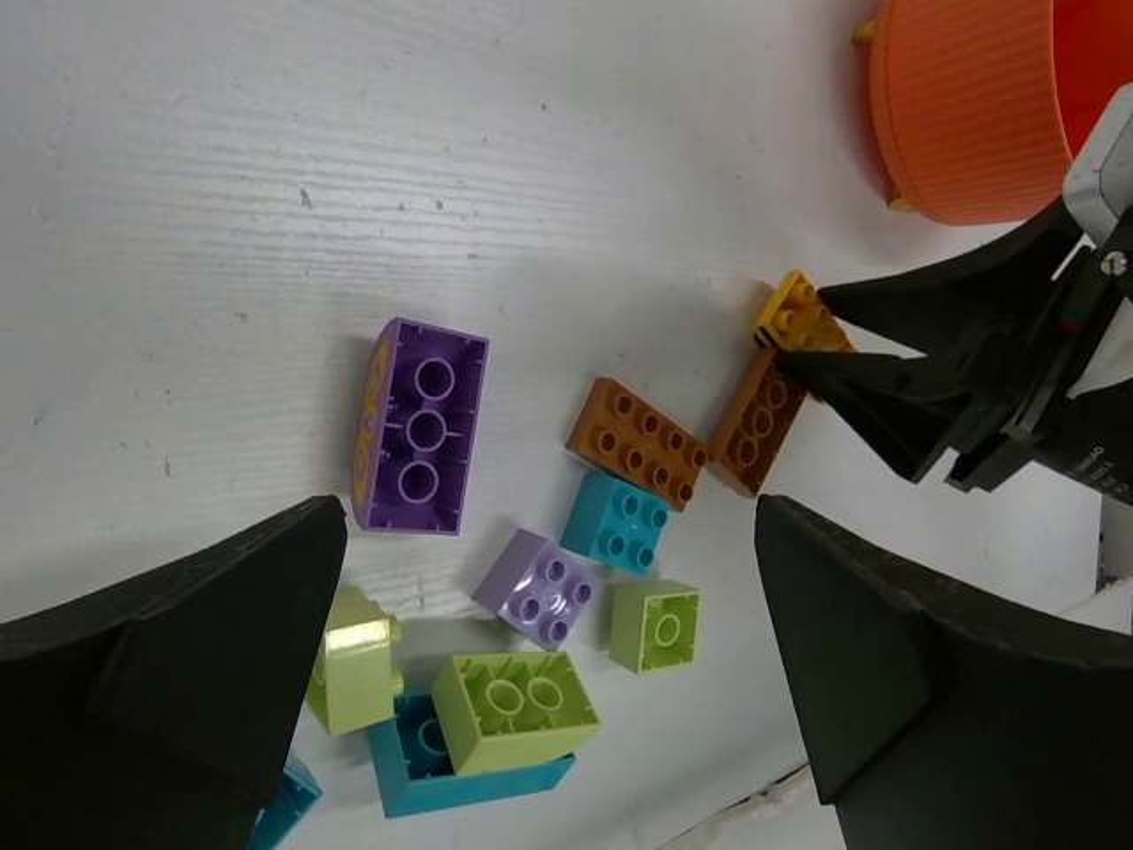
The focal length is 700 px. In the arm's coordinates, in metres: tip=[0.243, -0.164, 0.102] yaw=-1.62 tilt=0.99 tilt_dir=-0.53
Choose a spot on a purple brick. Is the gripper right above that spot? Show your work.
Purple brick: pixel (422, 425)
Spot straight below the gripper: (411, 478)
Offset right in the image ≈ 0.006 m
Offset up in the image ≈ 0.015 m
Image right, in the arm's axes = (cos(yaw), sin(yaw)) = (cos(-1.62), sin(-1.62)) = (-0.049, -0.999)
Image up, in the arm's axes = (-sin(yaw), cos(yaw)) = (0.999, -0.049)
Move = offset right × image right + offset up × image up = 0.006 × (-0.049, -0.999) + 0.015 × (0.999, -0.049) = (0.015, -0.007) m
Target = tip + move = (0.243, -0.164) + (0.015, -0.007) = (0.258, -0.171) m
Length of the move = √(0.015² + (-0.007)²) = 0.017 m
Lined up (within 0.02 m)? 0.017 < 0.02, so yes
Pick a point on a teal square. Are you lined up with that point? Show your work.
Teal square: pixel (616, 521)
Spot straight below the gripper: (411, 478)
Offset right in the image ≈ 0.083 m
Offset up in the image ≈ -0.023 m
Image right, in the arm's axes = (cos(yaw), sin(yaw)) = (cos(-1.62), sin(-1.62)) = (-0.049, -0.999)
Image up, in the arm's axes = (-sin(yaw), cos(yaw)) = (0.999, -0.049)
Move = offset right × image right + offset up × image up = 0.083 × (-0.049, -0.999) + (-0.023) × (0.999, -0.049) = (-0.027, -0.082) m
Target = tip + move = (0.243, -0.164) + (-0.027, -0.082) = (0.216, -0.246) m
Length of the move = √((-0.027)² + (-0.082)²) = 0.086 m
Lined up (within 0.02 m)? 0.086 ≥ 0.02, so no
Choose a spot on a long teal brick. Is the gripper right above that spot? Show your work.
Long teal brick: pixel (457, 792)
Spot straight below the gripper: (411, 478)
Offset right in the image ≈ 0.011 m
Offset up in the image ≈ -0.101 m
Image right, in the arm's axes = (cos(yaw), sin(yaw)) = (cos(-1.62), sin(-1.62)) = (-0.049, -0.999)
Image up, in the arm's axes = (-sin(yaw), cos(yaw)) = (0.999, -0.049)
Move = offset right × image right + offset up × image up = 0.011 × (-0.049, -0.999) + (-0.101) × (0.999, -0.049) = (-0.101, -0.006) m
Target = tip + move = (0.243, -0.164) + (-0.101, -0.006) = (0.142, -0.170) m
Length of the move = √((-0.101)² + (-0.006)²) = 0.101 m
Lined up (within 0.02 m)? 0.101 ≥ 0.02, so no
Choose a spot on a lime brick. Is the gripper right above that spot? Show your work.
Lime brick: pixel (514, 709)
Spot straight below the gripper: (411, 478)
Offset right in the image ≈ 0.030 m
Offset up in the image ≈ -0.077 m
Image right, in the arm's axes = (cos(yaw), sin(yaw)) = (cos(-1.62), sin(-1.62)) = (-0.049, -0.999)
Image up, in the arm's axes = (-sin(yaw), cos(yaw)) = (0.999, -0.049)
Move = offset right × image right + offset up × image up = 0.030 × (-0.049, -0.999) + (-0.077) × (0.999, -0.049) = (-0.078, -0.026) m
Target = tip + move = (0.243, -0.164) + (-0.078, -0.026) = (0.165, -0.190) m
Length of the move = √((-0.078)² + (-0.026)²) = 0.082 m
Lined up (within 0.02 m)? 0.082 ≥ 0.02, so no
